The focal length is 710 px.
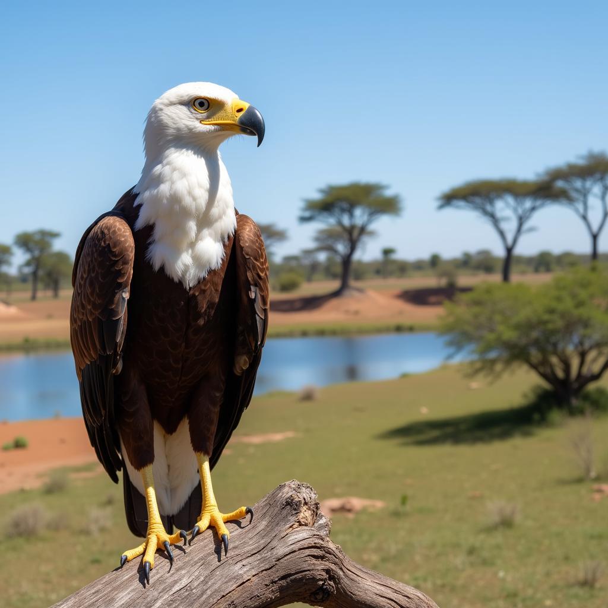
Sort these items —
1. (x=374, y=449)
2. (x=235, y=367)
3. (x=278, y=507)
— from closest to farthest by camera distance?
(x=278, y=507) < (x=235, y=367) < (x=374, y=449)

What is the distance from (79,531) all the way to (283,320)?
46190 millimetres

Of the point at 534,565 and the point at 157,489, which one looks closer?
the point at 157,489

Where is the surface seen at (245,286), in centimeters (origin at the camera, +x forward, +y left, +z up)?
(345, 29, 9)

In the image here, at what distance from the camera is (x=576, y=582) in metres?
8.62

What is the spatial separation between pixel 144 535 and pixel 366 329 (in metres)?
49.5

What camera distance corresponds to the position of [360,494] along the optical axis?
1414cm

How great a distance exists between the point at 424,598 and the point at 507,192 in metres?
60.1

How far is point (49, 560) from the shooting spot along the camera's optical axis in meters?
11.3

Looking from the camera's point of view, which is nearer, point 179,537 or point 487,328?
point 179,537

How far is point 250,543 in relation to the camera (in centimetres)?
298

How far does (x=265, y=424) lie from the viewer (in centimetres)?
2230

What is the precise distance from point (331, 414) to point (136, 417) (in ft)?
66.0

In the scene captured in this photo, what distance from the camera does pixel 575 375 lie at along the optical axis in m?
20.7

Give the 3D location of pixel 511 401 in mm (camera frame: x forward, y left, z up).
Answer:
(22469, -6602, -3089)

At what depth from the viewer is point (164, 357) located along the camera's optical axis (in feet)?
11.1

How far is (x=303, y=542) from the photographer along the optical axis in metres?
2.92

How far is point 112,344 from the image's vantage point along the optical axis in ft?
10.8

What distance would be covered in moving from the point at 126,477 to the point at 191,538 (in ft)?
2.23

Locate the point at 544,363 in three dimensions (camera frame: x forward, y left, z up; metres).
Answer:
(19.66, -6.70, -1.64)

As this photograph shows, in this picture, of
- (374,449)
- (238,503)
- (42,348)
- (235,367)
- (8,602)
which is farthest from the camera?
(42,348)

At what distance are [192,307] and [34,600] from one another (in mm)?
7551

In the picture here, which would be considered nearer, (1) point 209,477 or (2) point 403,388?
(1) point 209,477
